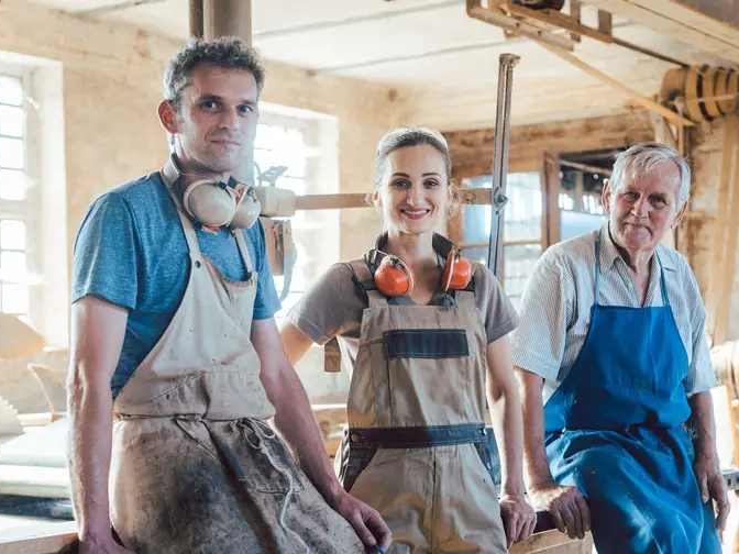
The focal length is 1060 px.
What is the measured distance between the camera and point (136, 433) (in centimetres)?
190

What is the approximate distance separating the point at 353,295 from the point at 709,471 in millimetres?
1268

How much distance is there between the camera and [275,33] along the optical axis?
866 cm

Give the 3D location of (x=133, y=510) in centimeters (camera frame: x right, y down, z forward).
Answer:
(-41, 41, 188)

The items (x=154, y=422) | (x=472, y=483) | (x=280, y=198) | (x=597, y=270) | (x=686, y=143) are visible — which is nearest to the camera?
(x=154, y=422)

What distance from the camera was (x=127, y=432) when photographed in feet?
6.26

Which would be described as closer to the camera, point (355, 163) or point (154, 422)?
point (154, 422)

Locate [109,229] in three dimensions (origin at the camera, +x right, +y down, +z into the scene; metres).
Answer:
(-0.46, -0.08, 1.89)

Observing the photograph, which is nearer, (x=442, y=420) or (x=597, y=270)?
(x=442, y=420)

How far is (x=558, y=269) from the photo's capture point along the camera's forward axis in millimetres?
2974

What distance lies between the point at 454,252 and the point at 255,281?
25.4 inches

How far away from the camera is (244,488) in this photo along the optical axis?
1936 millimetres

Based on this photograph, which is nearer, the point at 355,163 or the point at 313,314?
the point at 313,314

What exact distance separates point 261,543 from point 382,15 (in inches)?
263

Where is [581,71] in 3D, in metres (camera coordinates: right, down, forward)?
(1.92, -1.86, 9.56)

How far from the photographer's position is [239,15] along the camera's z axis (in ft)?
11.7

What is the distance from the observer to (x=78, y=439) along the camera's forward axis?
179cm

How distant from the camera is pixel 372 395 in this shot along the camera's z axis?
248 centimetres

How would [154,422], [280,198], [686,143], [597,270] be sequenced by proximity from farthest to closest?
[686,143] > [280,198] > [597,270] > [154,422]

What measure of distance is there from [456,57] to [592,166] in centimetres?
192

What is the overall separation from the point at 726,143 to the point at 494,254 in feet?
20.4

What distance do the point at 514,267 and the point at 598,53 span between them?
2.43m

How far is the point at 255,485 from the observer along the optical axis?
1.95 meters
